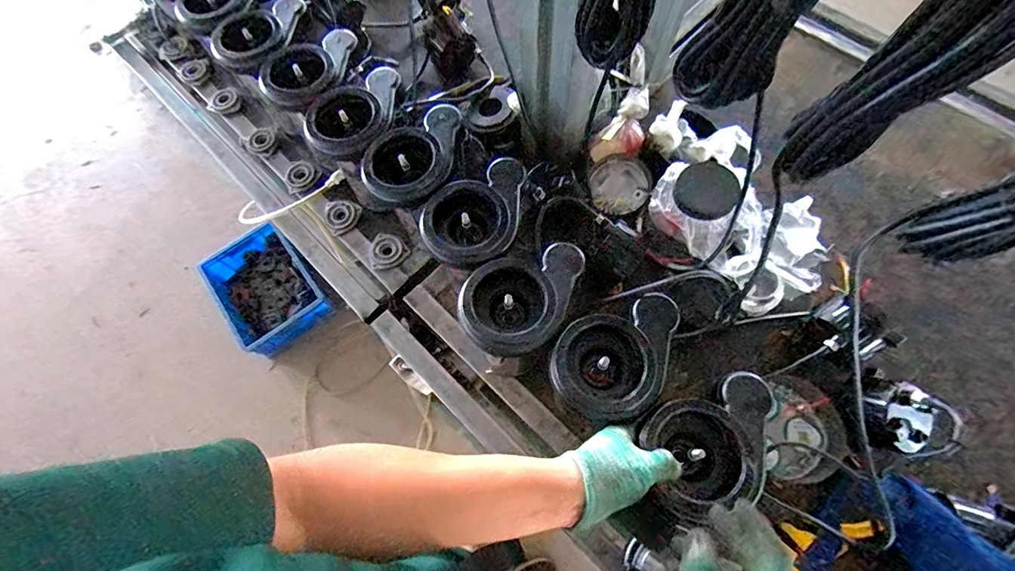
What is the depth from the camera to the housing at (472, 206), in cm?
57.4
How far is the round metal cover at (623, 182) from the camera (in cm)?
75.1
